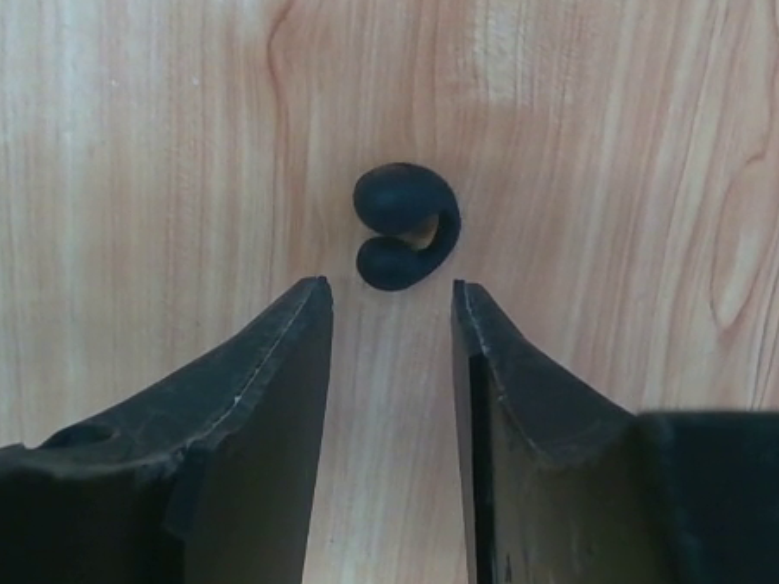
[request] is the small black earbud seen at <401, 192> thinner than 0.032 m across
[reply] yes
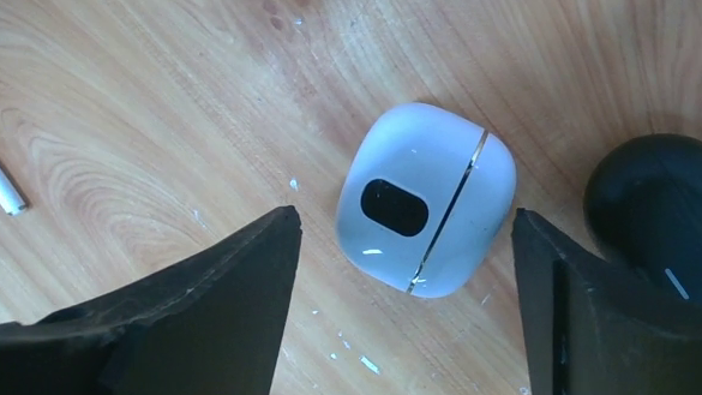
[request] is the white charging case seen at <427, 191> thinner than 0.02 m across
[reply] no
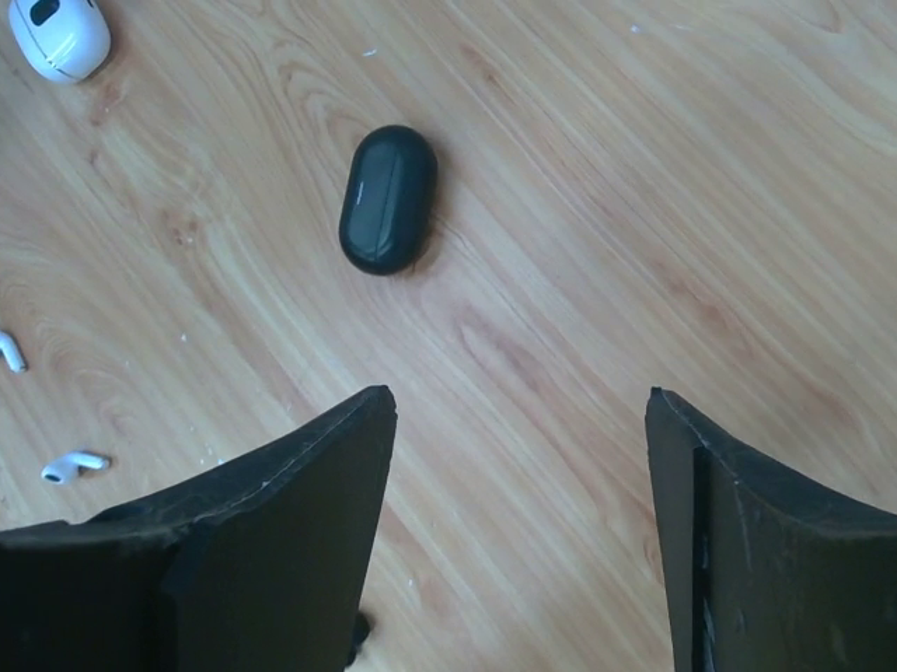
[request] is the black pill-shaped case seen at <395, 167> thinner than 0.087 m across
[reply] yes
